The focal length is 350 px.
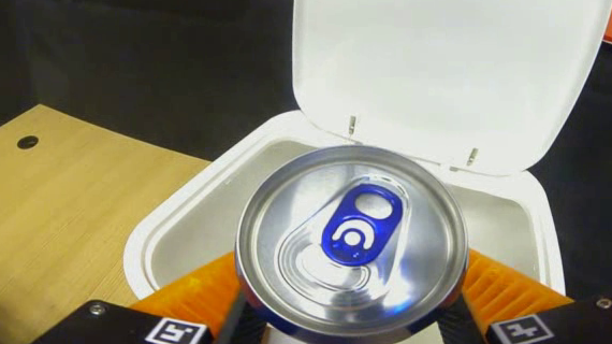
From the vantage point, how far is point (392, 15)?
17.6 cm

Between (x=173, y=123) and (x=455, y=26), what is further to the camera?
(x=173, y=123)

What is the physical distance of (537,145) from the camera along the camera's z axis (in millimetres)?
186

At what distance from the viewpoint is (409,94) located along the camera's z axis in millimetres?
207

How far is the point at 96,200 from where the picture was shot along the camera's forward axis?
49.4 cm

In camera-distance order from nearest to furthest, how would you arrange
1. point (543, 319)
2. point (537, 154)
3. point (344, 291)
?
1. point (543, 319)
2. point (344, 291)
3. point (537, 154)

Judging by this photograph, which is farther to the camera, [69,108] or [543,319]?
[69,108]

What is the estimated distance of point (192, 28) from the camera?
0.365 meters

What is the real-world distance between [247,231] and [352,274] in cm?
3.6

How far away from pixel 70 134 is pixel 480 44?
2.511 feet

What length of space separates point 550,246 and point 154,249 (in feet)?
0.687

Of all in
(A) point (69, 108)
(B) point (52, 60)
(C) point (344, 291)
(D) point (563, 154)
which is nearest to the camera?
(C) point (344, 291)

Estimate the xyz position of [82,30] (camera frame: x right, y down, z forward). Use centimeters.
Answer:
(-37.1, -22.4, 42.3)

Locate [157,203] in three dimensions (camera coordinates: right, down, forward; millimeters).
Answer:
(-233, 67, 508)

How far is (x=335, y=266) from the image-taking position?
0.339ft

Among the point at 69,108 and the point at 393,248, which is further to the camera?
the point at 69,108

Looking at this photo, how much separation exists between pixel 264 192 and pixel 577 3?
0.188 m

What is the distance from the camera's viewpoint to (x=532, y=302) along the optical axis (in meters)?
0.087

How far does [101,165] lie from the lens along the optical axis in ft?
1.842

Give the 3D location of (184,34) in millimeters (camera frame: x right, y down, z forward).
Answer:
(-157, -183, 377)

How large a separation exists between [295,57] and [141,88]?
37.4 cm

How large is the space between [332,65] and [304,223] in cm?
14.6

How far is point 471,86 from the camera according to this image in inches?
7.27
